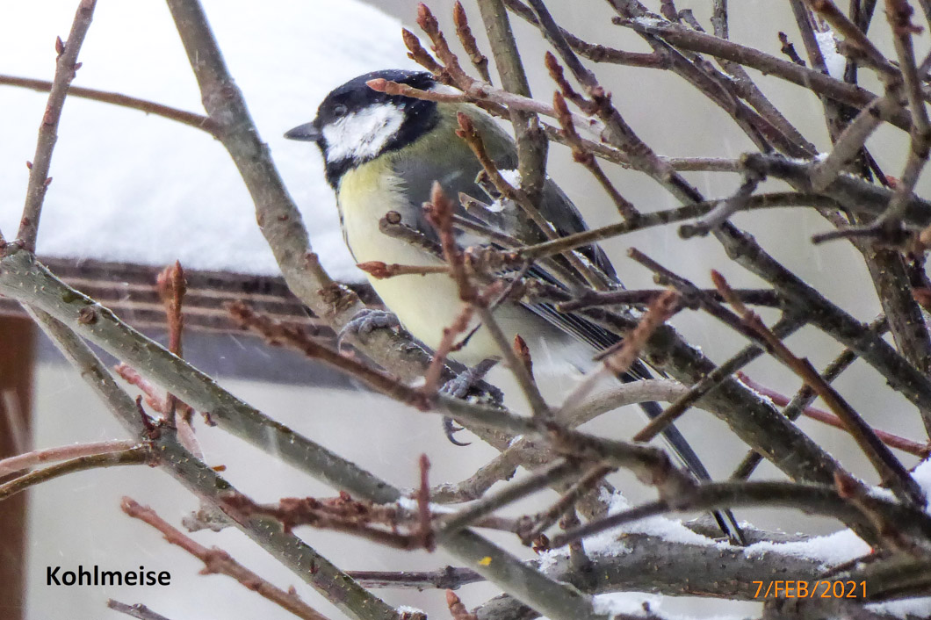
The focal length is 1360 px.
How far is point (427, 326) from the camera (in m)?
0.293
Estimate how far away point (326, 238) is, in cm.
32.2
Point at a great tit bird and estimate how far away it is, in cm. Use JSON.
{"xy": [404, 178], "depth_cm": 29.7}
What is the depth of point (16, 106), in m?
0.319
